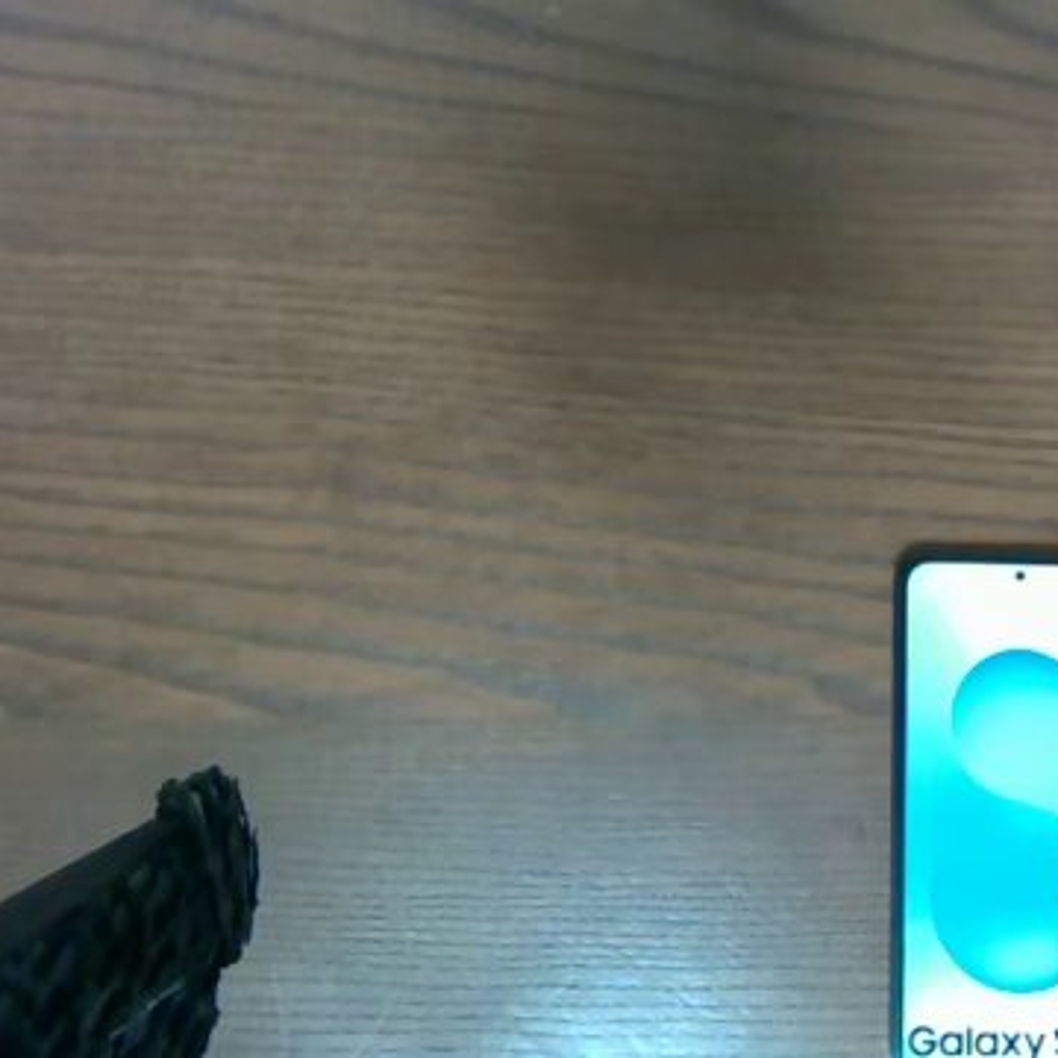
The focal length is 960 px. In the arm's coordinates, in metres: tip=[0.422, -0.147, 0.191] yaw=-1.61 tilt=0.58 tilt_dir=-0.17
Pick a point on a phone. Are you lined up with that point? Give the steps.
Phone: pixel (1018, 612)
Going straight down, the gripper lands at: (599, 719)
Gap right in the image: about 0.126 m
Gap up in the image: about 0.034 m
Image right, in the arm's axes = (cos(yaw), sin(yaw)) = (cos(-1.61), sin(-1.61)) = (-0.039, -0.999)
Image up, in the arm's axes = (-sin(yaw), cos(yaw)) = (0.999, -0.039)
Move = gap right * image right + gap up * image up = 0.126 * (-0.039, -0.999) + 0.034 * (0.999, -0.039) = (0.029, -0.127) m
Goal = tip + move = (0.422, -0.147) + (0.029, -0.127) = (0.451, -0.274) m
Length of the move = sqrt(0.029^2 + (-0.127)^2) = 0.130 m
Lined up (within 0.02 m)? 0.130 >= 0.02, so no
